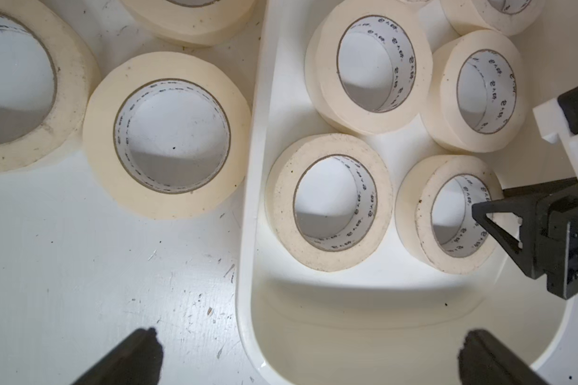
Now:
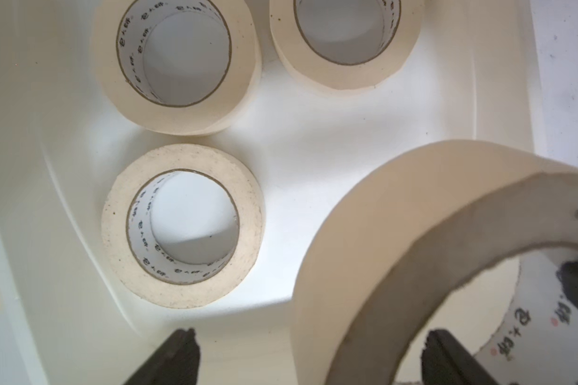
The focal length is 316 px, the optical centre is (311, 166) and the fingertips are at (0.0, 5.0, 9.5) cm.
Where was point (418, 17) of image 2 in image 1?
[521, 119]
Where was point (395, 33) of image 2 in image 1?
[505, 124]
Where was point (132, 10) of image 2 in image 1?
[358, 21]
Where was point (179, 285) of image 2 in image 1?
[317, 248]
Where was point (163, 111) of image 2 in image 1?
[353, 107]
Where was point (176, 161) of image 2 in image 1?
[350, 150]
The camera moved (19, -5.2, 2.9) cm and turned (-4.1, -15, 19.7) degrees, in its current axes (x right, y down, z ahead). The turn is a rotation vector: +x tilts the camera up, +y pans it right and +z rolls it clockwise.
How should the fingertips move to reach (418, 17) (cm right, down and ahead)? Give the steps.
Same point in image 1: (521, 119)
Lens distortion: small
Corrected for the turn = (521, 119) rotated by (4.1, 15, -19.7) degrees = (631, -23)
Disparity in x = 631 − 418 = 213 px
Pixels from centre = 631 − 311 = 320 px
Depth = (focal length × move right − pixels from centre × move ahead) ÷ disparity = (316 × 19 − 320 × 2.9) ÷ 213 = (6004 − 928) ÷ 213 = 5076 ÷ 213 = 23.8 cm
Right of the camera ≈ 8.0 cm
Down from the camera ≈ -10.6 cm
Offset = (right, down, depth) − fingertips = (8.0, -10.6, 23.8) − (0.0, 5.0, 9.5) = (8.0, -15.6, 14.3) cm
Between the fingers? no
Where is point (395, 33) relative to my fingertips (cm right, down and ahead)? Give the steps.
Same point in image 1: (505, 124)
Lens distortion: small
Corrected for the turn = (505, 124) rotated by (4.1, 15, -19.7) degrees = (610, -7)
Disparity in x = 610 − 395 = 215 px
Pixels from centre = 610 − 311 = 299 px
Depth = (focal length × move right − pixels from centre × move ahead) ÷ disparity = (316 × 19 − 299 × 2.9) ÷ 215 = (6004 − 867.1) ÷ 215 = 5136.9 ÷ 215 = 23.9 cm
Right of the camera ≈ 6.3 cm
Down from the camera ≈ -9.5 cm
Offset = (right, down, depth) − fingertips = (6.3, -9.5, 23.9) − (0.0, 5.0, 9.5) = (6.3, -14.5, 14.4) cm
Between the fingers? no
